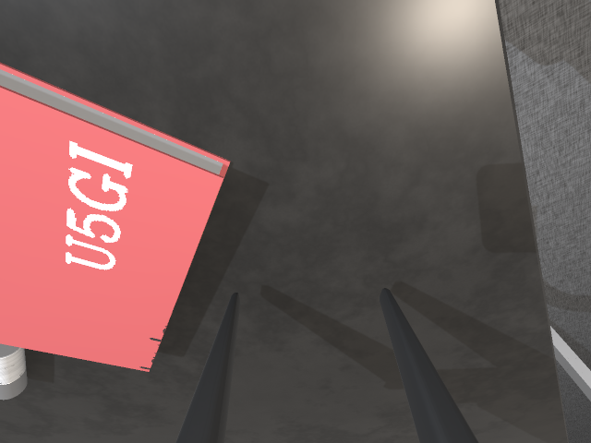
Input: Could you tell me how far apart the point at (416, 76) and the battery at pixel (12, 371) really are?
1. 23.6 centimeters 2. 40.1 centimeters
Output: 1
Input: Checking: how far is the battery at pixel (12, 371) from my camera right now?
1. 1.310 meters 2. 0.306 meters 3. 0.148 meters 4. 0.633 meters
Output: 3
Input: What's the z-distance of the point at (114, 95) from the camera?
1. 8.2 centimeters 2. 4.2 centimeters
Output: 1
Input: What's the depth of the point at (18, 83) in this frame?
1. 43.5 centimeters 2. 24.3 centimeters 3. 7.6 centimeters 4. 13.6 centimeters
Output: 3
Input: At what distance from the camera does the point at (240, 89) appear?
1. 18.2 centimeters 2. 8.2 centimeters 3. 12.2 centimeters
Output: 2
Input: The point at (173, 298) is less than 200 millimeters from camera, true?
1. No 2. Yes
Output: 2
